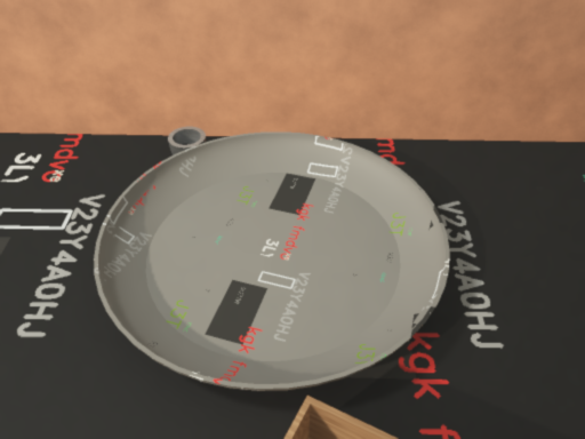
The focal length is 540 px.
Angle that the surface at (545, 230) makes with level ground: 0°
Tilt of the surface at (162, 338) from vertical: 62°
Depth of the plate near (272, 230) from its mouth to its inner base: 2.2 cm
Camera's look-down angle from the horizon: 43°
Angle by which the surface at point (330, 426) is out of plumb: 0°
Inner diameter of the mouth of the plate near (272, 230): 24.9 cm
